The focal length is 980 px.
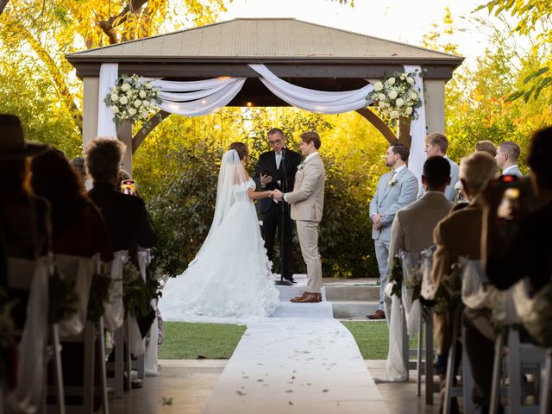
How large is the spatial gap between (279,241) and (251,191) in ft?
9.96

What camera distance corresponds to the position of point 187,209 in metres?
15.8

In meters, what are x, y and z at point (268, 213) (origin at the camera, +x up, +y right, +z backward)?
(-0.09, -0.10, -13.18)

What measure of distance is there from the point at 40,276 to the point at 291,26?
985cm

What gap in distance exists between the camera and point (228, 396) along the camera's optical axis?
6414mm

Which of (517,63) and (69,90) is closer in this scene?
(69,90)

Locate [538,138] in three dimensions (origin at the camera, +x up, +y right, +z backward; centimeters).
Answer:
(26, 99, -368)

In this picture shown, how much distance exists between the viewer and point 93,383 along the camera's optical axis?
18.4 feet

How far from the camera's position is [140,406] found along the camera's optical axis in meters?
6.13

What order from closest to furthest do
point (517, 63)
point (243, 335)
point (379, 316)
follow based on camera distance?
point (243, 335) < point (379, 316) < point (517, 63)

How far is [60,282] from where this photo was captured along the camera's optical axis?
427 centimetres

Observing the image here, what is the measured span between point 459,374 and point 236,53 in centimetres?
676

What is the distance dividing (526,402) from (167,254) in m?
9.94

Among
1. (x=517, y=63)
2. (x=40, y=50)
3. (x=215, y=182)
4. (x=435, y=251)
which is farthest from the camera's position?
(x=517, y=63)

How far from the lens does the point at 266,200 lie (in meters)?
13.0

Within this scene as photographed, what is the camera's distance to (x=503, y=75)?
31.0 meters

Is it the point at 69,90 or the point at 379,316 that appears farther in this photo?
the point at 69,90

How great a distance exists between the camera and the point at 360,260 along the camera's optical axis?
15984mm

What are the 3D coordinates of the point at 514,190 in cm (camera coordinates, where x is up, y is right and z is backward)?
(7, 96, -394)

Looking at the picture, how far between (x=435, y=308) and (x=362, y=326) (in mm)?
5496

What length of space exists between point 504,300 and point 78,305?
1.99m

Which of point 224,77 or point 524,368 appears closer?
point 524,368

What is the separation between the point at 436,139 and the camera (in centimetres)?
904
